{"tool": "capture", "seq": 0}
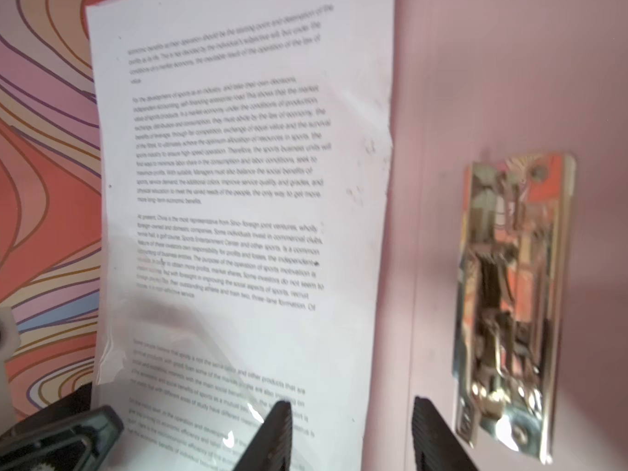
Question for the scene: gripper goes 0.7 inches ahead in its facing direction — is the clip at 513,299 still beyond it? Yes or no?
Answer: Yes
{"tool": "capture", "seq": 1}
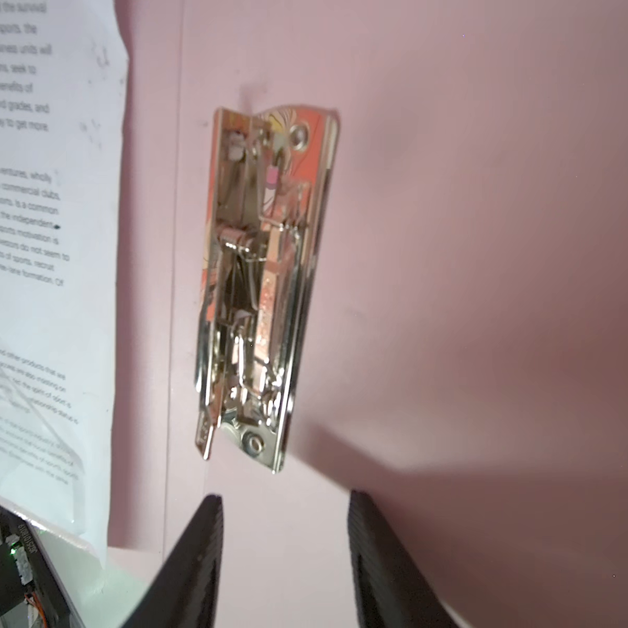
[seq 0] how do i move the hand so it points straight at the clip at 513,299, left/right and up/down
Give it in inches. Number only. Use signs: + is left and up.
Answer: (-2.5, 0.6)
